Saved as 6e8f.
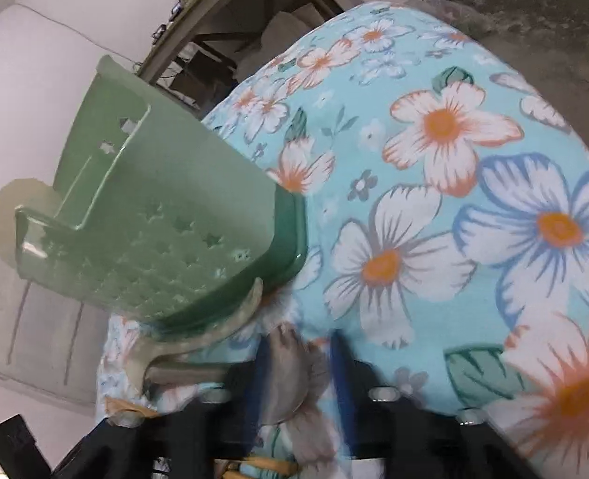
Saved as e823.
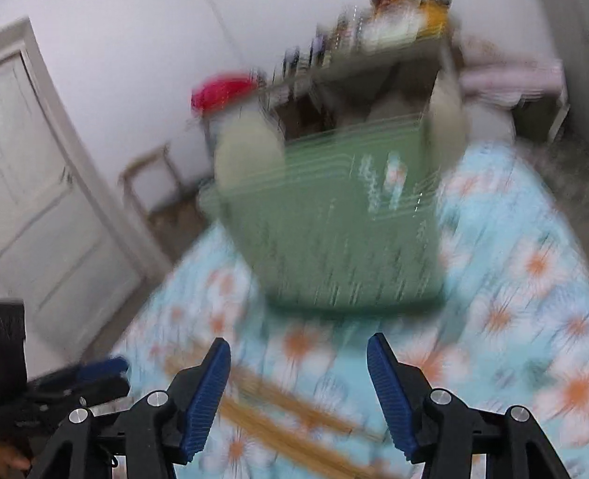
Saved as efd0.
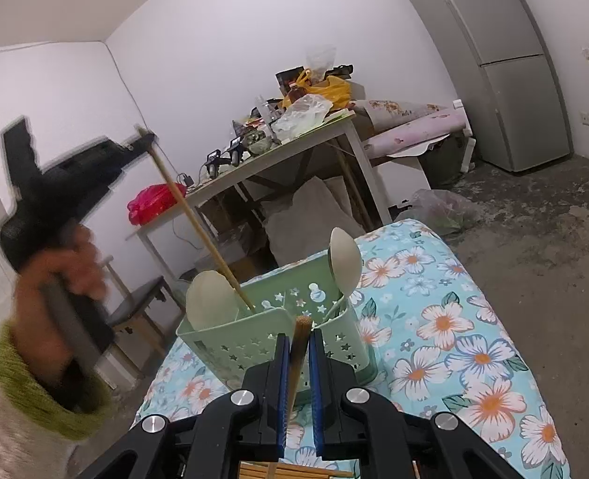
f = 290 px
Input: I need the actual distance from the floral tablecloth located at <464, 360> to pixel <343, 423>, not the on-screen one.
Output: 23.9 centimeters
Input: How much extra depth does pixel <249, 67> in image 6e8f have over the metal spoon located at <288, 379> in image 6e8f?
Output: 104.8 centimeters
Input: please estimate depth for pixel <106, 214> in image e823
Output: 152.1 centimeters
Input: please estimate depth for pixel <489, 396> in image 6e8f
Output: 6.2 centimeters
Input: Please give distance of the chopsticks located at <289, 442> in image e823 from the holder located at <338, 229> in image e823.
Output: 15.2 centimeters
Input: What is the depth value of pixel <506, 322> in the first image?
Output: 6.9 centimeters
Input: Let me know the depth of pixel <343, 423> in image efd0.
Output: 6.9 centimeters
